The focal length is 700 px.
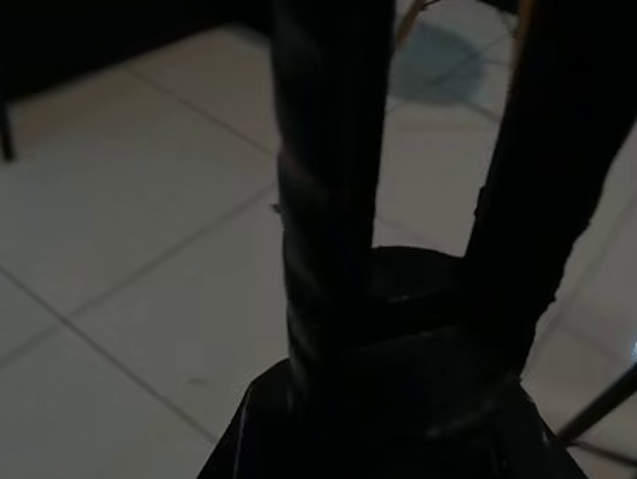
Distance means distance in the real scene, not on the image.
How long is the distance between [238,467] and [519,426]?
32 millimetres

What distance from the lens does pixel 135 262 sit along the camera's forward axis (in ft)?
3.61

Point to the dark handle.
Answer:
[331, 155]

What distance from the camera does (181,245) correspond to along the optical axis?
1144mm

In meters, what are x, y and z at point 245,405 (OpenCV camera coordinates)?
(-0.010, 0.022, 0.092)

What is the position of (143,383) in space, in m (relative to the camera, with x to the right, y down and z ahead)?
(-0.238, 0.196, 0.941)

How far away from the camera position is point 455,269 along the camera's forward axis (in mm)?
68

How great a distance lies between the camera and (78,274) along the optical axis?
3.491ft

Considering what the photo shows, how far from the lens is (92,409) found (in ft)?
2.96

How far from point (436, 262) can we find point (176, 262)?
1.07 metres

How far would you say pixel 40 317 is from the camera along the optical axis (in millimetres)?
996

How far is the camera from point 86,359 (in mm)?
956

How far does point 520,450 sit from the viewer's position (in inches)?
2.98
